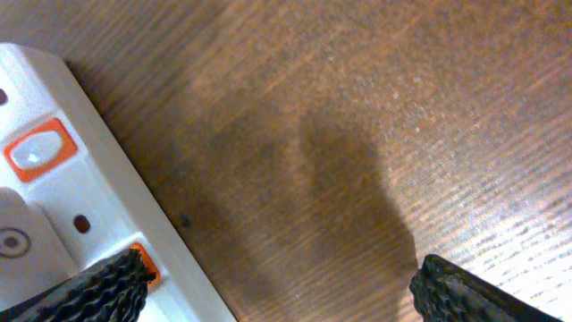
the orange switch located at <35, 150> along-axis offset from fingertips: 23 mm
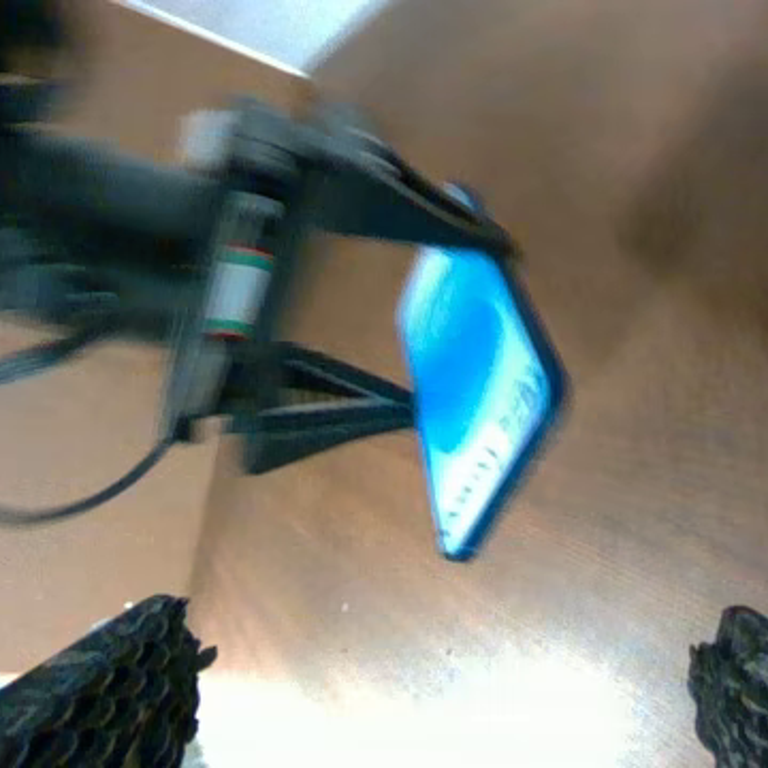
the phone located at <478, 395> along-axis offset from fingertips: 130 mm
